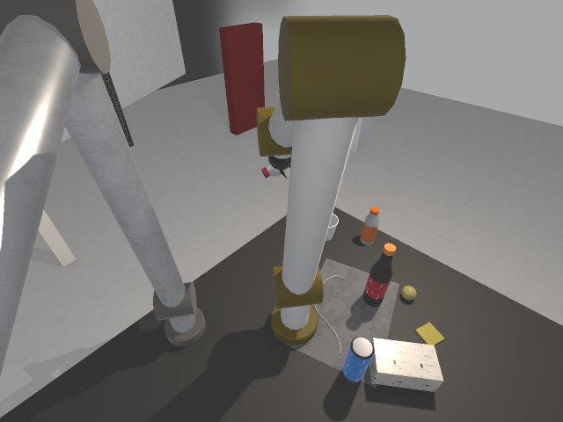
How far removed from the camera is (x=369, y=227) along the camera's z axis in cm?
105.9

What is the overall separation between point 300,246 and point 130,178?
0.301m

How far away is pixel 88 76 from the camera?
1.139 ft

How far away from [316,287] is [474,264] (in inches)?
72.07

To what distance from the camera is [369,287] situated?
2.888 feet

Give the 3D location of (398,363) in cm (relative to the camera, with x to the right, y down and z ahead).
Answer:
(28.2, 36.7, 72.1)

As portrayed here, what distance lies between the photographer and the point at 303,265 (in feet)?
1.954

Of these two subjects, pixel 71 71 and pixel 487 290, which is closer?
pixel 71 71

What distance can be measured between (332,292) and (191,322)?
433mm

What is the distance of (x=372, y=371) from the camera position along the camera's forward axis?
2.450 feet

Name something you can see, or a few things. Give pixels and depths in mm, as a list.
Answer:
- tile [429,334]: 842 mm
- box [405,365]: 718 mm
- bottle [379,277]: 828 mm

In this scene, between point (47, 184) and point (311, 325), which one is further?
point (311, 325)

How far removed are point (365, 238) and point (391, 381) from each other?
48.8cm

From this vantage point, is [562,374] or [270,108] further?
[562,374]

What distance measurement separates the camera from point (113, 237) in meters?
2.212

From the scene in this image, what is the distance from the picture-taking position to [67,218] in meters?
2.373

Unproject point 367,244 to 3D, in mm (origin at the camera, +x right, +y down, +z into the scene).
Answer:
(318, 126, 1113)

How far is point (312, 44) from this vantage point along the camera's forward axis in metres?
0.276
